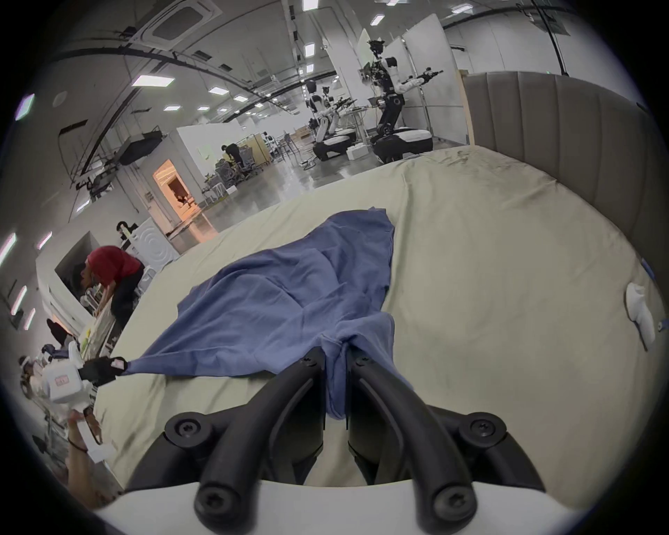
Query: Looking at this photo, what's the depth of the surface at (x=411, y=108)? In cm, please. No need to be exact.
Result: It's about 255 cm away.
Query: Looking at this photo, what's the depth of the surface at (x=250, y=223)? In cm, please. No need to be exact.
Result: It's about 79 cm away.
Query: Looking at this photo, what's the depth of the surface at (x=502, y=236)? In cm, please. No need to be exact.
Result: It's about 28 cm away.
Query: Looking at this photo, what's the depth of the surface at (x=327, y=117)? In cm, please. No need to be exact.
Result: It's about 294 cm away.
Query: Looking at this photo, what's the depth of the surface at (x=226, y=160)? In cm, please. No need to be exact.
Result: It's about 548 cm away.
Query: Looking at this photo, what's the depth of the surface at (x=401, y=326)? In cm, please. No need to be exact.
Result: It's about 25 cm away.
Query: Depth of the surface at (x=475, y=242) from the viewer? In cm, please. No need to be exact.
Result: It's roughly 30 cm from the lens.
